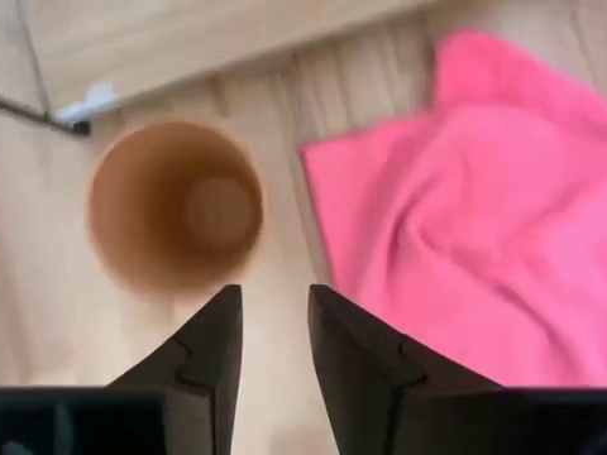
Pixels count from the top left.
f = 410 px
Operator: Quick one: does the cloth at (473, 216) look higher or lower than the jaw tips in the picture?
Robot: higher
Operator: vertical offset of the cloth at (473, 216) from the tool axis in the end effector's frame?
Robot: 30 mm down
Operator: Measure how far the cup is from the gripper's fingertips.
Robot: 203 mm
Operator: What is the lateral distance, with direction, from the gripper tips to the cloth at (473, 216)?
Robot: 142 mm right
